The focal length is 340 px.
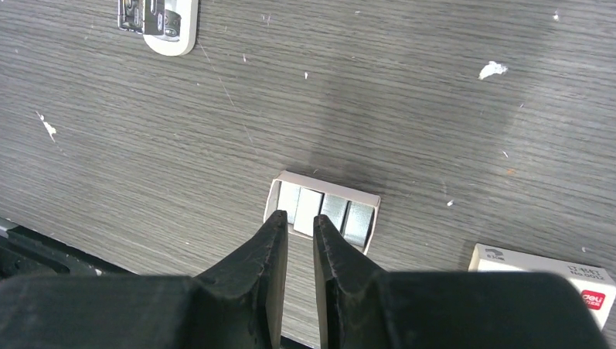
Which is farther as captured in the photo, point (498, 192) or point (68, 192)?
point (68, 192)

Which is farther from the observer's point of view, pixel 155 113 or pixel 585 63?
pixel 155 113

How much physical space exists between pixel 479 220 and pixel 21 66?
30.2 centimetres

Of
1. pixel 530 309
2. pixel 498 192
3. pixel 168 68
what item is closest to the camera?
pixel 530 309

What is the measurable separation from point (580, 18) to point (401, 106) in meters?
0.072

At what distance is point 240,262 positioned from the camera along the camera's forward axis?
88 mm

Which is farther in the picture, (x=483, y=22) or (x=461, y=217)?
(x=461, y=217)

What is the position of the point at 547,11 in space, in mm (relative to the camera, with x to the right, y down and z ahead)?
(92, -62, 129)

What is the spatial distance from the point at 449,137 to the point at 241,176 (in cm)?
11.4

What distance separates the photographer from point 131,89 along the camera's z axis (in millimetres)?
203

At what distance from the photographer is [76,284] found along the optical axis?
0.108 ft

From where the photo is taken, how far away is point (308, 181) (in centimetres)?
18.0

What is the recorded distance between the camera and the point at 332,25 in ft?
0.510

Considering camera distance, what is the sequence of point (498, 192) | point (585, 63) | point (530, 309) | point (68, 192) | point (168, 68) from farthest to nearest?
point (68, 192), point (168, 68), point (498, 192), point (585, 63), point (530, 309)

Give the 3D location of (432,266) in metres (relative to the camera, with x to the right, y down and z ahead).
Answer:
(0.066, 0.049, 0.177)

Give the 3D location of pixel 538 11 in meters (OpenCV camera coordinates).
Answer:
(0.089, -0.063, 0.130)

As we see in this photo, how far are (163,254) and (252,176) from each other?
0.336 feet

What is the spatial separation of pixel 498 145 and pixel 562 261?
0.063m

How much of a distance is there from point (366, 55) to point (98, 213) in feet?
0.734

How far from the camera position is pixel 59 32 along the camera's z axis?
206 mm

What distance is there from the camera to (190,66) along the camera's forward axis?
0.608 ft

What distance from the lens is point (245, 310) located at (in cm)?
5.2

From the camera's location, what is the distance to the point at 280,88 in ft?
0.567
